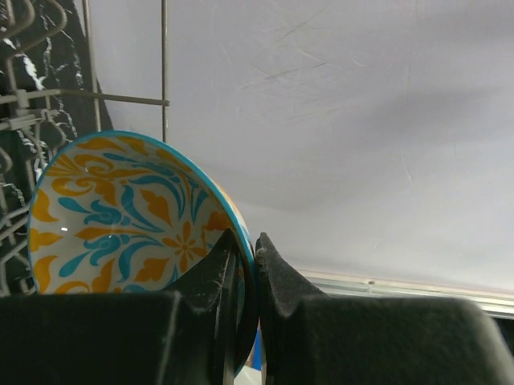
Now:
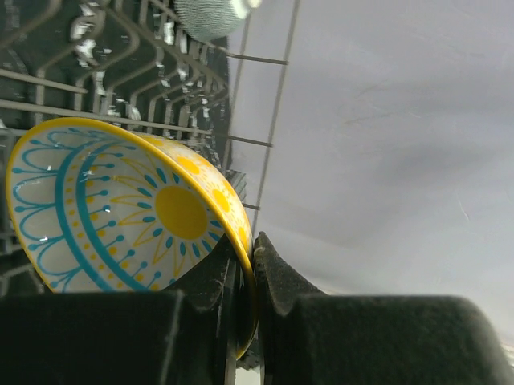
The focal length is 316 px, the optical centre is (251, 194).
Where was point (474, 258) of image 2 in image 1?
[418, 218]
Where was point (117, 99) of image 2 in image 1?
out of view
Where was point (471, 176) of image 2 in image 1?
[424, 134]
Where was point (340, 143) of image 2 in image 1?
[267, 105]
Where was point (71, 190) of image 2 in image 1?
out of view
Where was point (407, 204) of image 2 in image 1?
[351, 171]
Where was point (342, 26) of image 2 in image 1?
out of view
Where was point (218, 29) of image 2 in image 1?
out of view
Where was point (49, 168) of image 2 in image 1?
out of view
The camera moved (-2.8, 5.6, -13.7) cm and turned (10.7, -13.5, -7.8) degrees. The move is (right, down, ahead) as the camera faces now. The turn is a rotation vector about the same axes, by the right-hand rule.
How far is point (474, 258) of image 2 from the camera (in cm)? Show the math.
Same point in image 1: (418, 218)
Lens distortion: small
Without the rotation = (418, 218) rotated by (-10.7, 13.5, 7.8) degrees = (529, 323)
Disparity in y = 323 - 258 = 65 px
Pixels from centre = 323 - 194 = 129 px
Depth = (focal length × move down - pixels from centre × move ahead) / disparity = (316 × 5.6 - 129 × (-13.7)) / 65 = (1769.6 - (-1767.3)) / 65 = 3536.9 / 65 = 54.4 cm
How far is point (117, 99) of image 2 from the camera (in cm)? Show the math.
Same point in image 1: out of view, so can't triangulate
Estimated depth ≈ 25.5 cm
